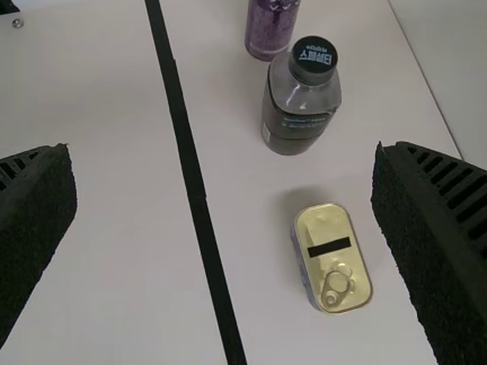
Query: Which is more compact in actual size, the black cap located at (313,55) or the bottle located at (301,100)?
Result: black cap
Query: How must the black cap located at (313,55) translate in the camera frame (left/right, up/down, forward/back) to arrive where the bottle located at (301,100) is? [cm] Use signs: + is right and down and forward.
Result: -0.8, 3.6, 2.4
